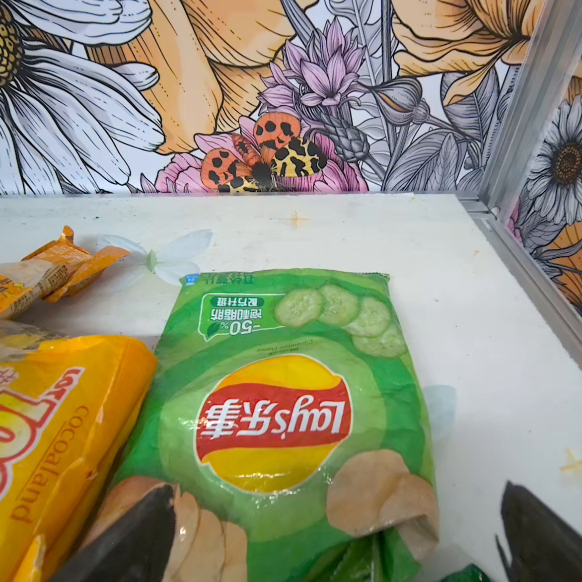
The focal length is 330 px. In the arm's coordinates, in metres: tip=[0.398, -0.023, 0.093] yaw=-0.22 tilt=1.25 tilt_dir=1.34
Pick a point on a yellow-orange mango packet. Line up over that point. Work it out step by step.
Yellow-orange mango packet: pixel (3, 410)
Going straight down, the gripper lands at: (327, 555)
Offset right in the image ≈ -0.132 m
Offset up in the image ≈ 0.041 m
Image right, in the arm's axes = (cos(yaw), sin(yaw)) = (cos(-0.22), sin(-0.22)) = (0.976, -0.218)
Image up, in the arm's axes = (-sin(yaw), cos(yaw)) = (0.218, 0.976)
Move = offset right × image right + offset up × image up = -0.132 × (0.976, -0.218) + 0.041 × (0.218, 0.976) = (-0.120, 0.069) m
Goal = tip + move = (0.398, -0.023) + (-0.120, 0.069) = (0.278, 0.046) m
Distance to move = √((-0.120)² + 0.069²) = 0.138 m
Lined up to begin with (within 0.02 m)? 0.138 ≥ 0.02, so no
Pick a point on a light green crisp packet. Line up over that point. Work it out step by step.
Light green crisp packet: pixel (284, 420)
Going straight down, the gripper lands at: (327, 555)
Offset right in the image ≈ -0.022 m
Offset up in the image ≈ 0.058 m
Image right, in the arm's axes = (cos(yaw), sin(yaw)) = (cos(-0.22), sin(-0.22)) = (0.976, -0.218)
Image up, in the arm's axes = (-sin(yaw), cos(yaw)) = (0.218, 0.976)
Move = offset right × image right + offset up × image up = -0.022 × (0.976, -0.218) + 0.058 × (0.218, 0.976) = (-0.009, 0.061) m
Goal = tip + move = (0.398, -0.023) + (-0.009, 0.061) = (0.389, 0.038) m
Distance to move = √((-0.009)² + 0.061²) = 0.062 m
Lined up to begin with (within 0.02 m)? 0.062 ≥ 0.02, so no
